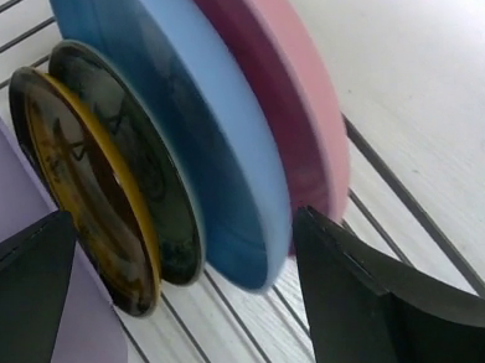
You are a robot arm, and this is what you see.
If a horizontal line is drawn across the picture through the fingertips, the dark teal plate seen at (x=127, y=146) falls above it.
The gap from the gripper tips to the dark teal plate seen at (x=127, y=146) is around 7.4 centimetres.
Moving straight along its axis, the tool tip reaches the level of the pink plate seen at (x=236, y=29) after 6.6 centimetres.
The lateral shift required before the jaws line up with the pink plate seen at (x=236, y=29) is 1.8 centimetres to the right.
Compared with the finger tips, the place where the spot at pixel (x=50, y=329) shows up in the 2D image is lower.
